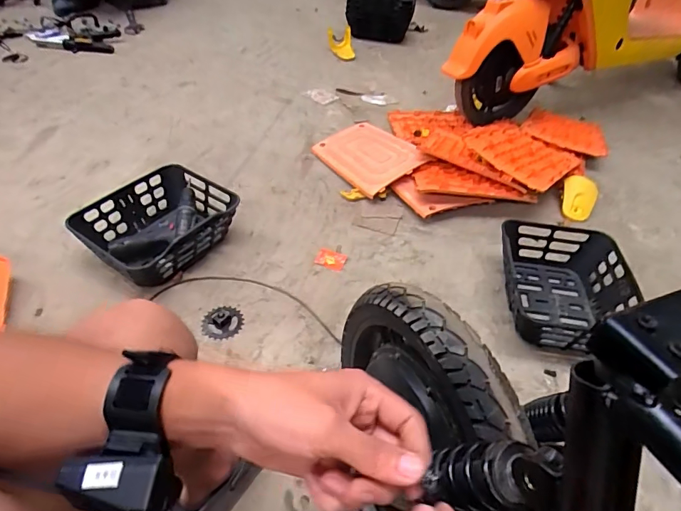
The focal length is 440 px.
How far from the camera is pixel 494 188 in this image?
49.34 inches

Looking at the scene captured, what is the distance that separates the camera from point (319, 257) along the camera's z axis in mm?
1098

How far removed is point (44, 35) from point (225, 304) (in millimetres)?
1919

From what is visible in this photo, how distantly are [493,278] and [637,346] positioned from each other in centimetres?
94.9

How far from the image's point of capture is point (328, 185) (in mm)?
1340

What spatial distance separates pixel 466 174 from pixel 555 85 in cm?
85.4

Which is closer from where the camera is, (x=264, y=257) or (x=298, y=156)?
(x=264, y=257)

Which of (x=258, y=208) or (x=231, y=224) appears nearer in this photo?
(x=231, y=224)

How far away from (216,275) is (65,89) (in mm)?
1166

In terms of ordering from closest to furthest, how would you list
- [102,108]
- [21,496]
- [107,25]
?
[21,496], [102,108], [107,25]

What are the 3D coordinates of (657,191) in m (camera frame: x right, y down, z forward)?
(1.035, -0.208, 1.460)

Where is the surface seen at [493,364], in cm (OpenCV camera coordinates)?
(15.8, 11.3, 46.3)

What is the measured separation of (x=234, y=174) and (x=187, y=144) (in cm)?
23.0

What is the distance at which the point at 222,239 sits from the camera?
111.1cm

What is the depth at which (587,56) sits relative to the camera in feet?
5.192

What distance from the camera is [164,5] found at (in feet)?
7.671

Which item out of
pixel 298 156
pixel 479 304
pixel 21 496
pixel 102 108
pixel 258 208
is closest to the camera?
pixel 21 496

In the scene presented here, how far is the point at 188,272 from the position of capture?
105.8 cm

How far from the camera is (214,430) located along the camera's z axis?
0.281 metres

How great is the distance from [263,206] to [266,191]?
0.060 metres

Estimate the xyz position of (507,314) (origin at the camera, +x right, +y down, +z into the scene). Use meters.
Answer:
(0.385, 0.135, 1.029)

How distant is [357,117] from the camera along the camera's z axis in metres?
1.707

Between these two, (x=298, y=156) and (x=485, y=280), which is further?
(x=298, y=156)
